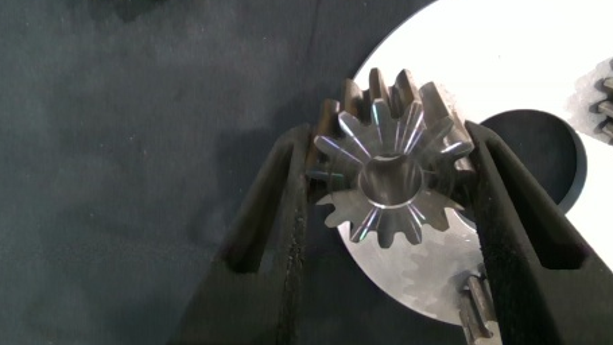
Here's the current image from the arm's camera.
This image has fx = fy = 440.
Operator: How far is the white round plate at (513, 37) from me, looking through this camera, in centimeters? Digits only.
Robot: 13.3
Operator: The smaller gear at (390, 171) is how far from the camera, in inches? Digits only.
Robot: 4.2
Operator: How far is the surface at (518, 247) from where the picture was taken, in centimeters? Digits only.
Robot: 7.9
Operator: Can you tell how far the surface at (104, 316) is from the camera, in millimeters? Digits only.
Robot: 208
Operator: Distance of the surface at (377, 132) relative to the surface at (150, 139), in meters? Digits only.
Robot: 0.103
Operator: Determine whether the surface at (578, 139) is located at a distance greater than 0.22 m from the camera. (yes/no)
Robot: no
